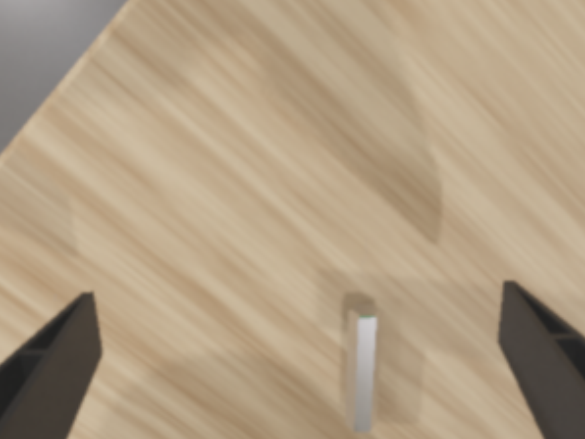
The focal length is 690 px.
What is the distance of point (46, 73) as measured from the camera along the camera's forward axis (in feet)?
2.530

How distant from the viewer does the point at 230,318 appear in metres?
0.189

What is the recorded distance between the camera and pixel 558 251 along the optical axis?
184 millimetres

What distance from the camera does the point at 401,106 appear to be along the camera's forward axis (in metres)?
0.170

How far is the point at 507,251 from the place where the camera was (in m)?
0.184

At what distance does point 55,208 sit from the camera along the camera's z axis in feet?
0.585
